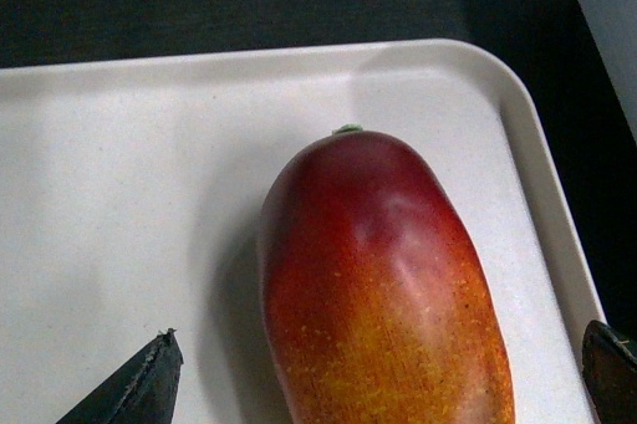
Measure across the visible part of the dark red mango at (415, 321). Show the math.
Real span: about 5.4 cm
Edges: (273, 359), (492, 302)
Apparent span = sqrt((492 - 273)^2 + (359 - 302)^2) = 226 px
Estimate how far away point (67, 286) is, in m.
0.16
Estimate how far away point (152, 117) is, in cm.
17.9
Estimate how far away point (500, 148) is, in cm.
18.9
